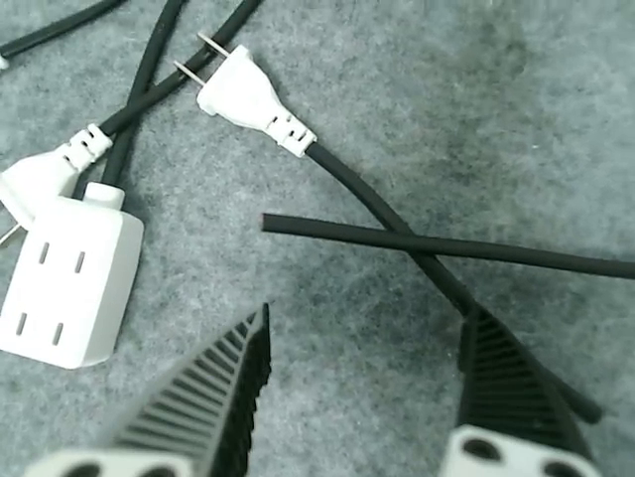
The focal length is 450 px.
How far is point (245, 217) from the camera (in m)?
0.152
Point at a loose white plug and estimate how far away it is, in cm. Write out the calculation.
Position in the image: (249, 94)
Endpoints: (223, 117), (269, 80)
Apparent span = √((269 − 223)² + (117 − 80)²) = 59 px
Actual span ≈ 1.9 cm
Distance from the camera = focal length × actual span ÷ apparent span = 450 × 1.9 ÷ 59 = 14.5 cm
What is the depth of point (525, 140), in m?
0.148
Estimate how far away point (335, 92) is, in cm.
15.4
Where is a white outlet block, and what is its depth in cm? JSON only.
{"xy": [64, 288], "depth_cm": 13.4}
